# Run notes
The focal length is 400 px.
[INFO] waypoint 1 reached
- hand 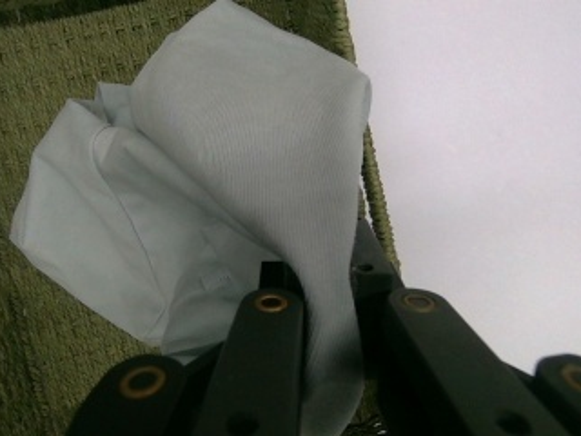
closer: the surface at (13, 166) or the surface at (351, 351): The surface at (351, 351).
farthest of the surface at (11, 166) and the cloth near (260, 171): The surface at (11, 166).
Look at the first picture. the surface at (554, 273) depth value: 33.7 cm.
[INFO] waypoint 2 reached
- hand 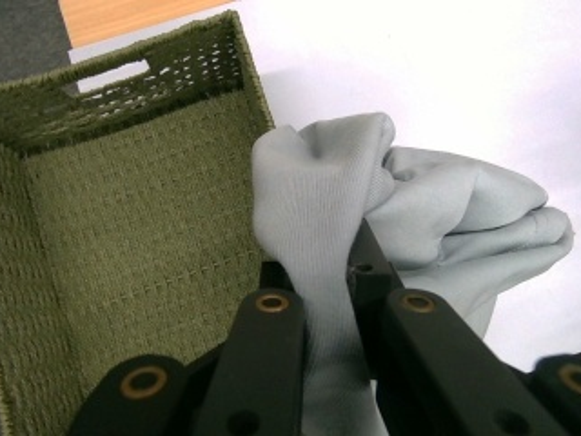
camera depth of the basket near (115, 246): 40.4 cm.
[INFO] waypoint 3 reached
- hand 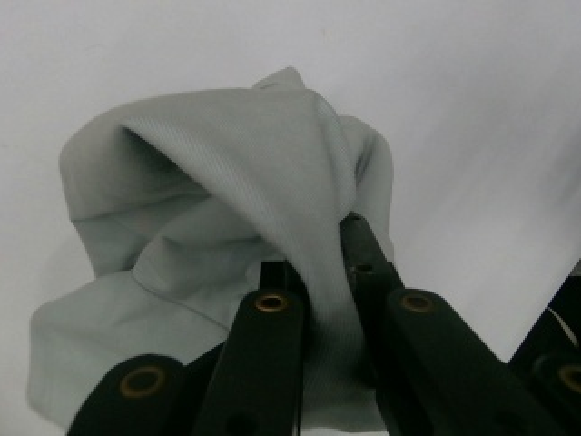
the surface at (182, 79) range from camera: 30.8 cm.
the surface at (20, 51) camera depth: 29.9 cm.
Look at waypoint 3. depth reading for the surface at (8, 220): 28.7 cm.
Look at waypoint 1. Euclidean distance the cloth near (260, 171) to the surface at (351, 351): 4.4 cm.
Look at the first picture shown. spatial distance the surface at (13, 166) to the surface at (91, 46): 10.4 cm.
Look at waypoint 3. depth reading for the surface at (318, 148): 10.2 cm.
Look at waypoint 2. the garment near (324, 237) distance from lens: 9.1 cm.
